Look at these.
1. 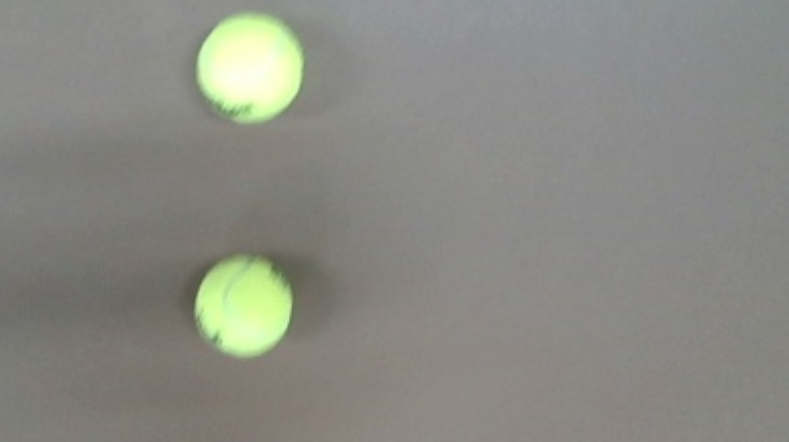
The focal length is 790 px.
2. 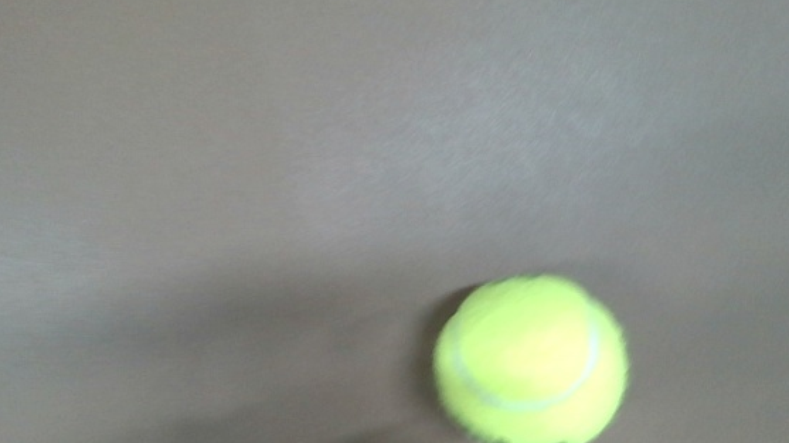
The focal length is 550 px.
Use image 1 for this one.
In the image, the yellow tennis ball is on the left.
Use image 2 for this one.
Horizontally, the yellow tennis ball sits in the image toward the right.
